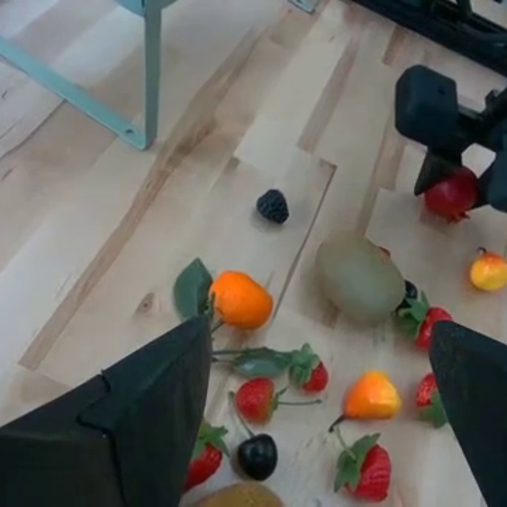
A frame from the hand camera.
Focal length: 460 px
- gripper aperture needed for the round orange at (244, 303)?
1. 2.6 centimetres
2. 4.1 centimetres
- 2.
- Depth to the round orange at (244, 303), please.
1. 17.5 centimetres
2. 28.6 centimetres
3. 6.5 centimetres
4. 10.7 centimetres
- 2.
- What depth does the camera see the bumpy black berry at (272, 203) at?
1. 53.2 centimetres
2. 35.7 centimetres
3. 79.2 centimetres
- 2.
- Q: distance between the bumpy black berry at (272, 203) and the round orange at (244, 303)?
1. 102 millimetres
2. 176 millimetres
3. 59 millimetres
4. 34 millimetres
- 1.
